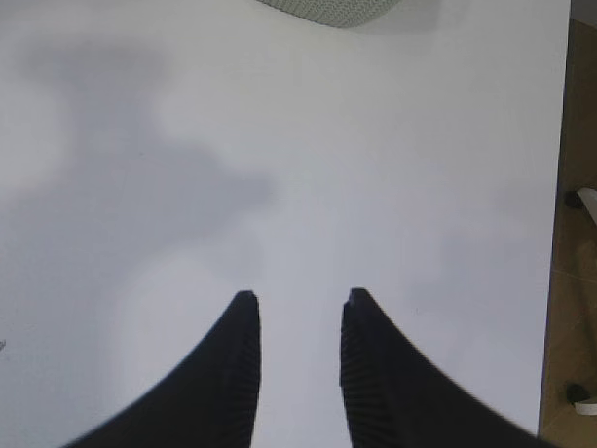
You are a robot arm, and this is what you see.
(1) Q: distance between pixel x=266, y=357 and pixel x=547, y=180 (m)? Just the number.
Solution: 0.289
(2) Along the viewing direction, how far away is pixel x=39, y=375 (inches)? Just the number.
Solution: 11.6
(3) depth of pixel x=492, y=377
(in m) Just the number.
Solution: 0.377
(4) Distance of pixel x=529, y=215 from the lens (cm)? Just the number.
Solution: 41.0
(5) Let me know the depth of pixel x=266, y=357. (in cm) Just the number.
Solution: 33.1
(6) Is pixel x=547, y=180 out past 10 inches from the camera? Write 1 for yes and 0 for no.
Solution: 1
